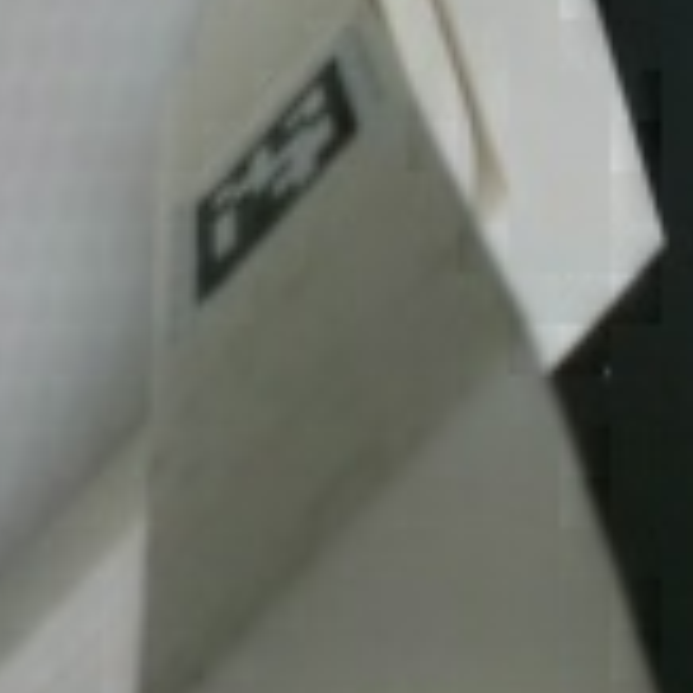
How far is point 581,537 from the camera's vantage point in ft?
0.220

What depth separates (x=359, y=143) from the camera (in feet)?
0.332

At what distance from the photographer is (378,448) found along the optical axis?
0.223 ft

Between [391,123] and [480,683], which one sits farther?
[391,123]

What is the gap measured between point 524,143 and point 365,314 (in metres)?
0.097

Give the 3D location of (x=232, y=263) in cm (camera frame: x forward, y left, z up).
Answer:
(10.4, 1.2, 0.5)

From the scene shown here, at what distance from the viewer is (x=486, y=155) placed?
0.172 meters

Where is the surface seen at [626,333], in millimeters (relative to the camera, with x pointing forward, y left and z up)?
(214, -58, 2)

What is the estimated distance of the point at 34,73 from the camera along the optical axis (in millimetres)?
182

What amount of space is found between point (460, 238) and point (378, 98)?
0.100 ft

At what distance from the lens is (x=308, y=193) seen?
0.334 feet

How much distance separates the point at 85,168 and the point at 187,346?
3.75 inches

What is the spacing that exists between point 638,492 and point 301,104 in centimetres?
12.7

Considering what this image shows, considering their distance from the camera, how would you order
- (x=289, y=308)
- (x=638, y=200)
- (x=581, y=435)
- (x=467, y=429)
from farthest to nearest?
1. (x=581, y=435)
2. (x=638, y=200)
3. (x=289, y=308)
4. (x=467, y=429)

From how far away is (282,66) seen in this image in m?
0.134

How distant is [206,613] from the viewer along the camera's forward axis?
7.0cm

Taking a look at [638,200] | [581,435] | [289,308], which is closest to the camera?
[289,308]

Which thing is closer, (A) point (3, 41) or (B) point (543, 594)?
(B) point (543, 594)

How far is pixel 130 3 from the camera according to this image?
0.182 metres

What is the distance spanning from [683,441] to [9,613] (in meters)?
0.140

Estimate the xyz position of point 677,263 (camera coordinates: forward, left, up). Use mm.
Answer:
(212, -67, 10)

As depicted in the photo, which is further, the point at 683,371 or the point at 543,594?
the point at 683,371

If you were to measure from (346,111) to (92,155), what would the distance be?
0.301ft
